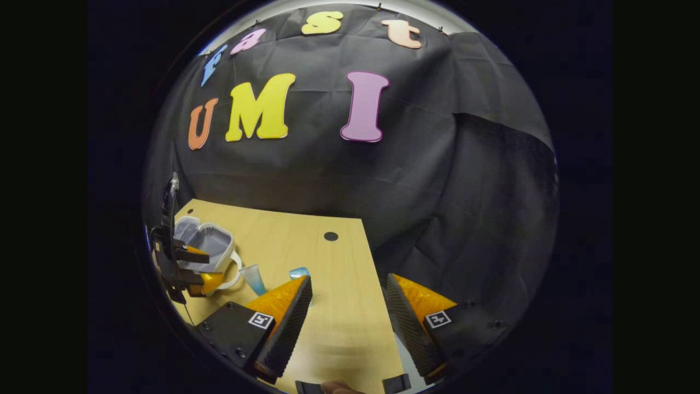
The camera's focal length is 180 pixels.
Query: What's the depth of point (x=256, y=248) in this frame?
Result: It's about 23.1in away.
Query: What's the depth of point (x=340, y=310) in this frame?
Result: It's about 16.7in away.
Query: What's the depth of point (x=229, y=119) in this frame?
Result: It's about 22.4in away.
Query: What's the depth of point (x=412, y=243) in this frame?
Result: It's about 39.3in away.
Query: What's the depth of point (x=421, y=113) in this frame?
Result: It's about 24.3in away.
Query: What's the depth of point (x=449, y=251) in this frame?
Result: It's about 32.3in away.
